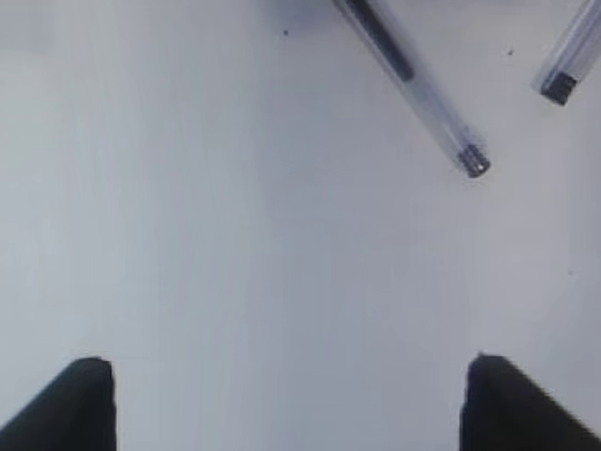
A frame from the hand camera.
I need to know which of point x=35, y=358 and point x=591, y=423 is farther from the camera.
Point x=591, y=423.
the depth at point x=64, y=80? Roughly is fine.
0.23 m.
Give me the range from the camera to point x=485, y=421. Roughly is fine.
0.11 m.
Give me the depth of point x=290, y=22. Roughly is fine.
0.24 m.
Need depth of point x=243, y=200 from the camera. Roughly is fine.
0.26 m.
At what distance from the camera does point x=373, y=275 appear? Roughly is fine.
0.27 m.
